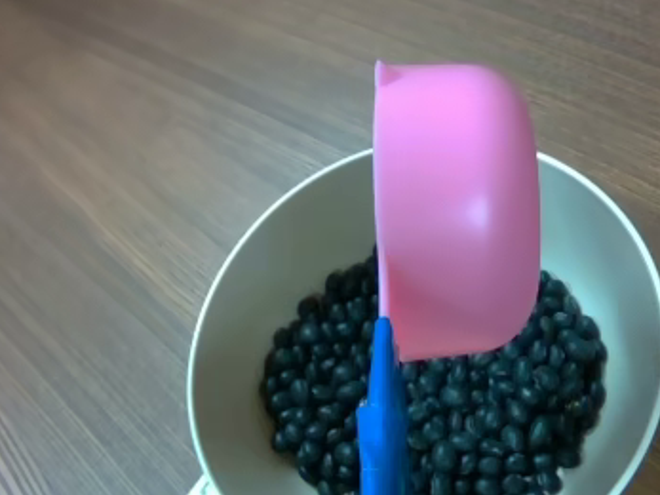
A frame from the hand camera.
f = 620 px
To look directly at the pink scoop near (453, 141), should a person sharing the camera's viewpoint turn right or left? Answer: right
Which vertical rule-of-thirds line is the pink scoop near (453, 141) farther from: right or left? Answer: left
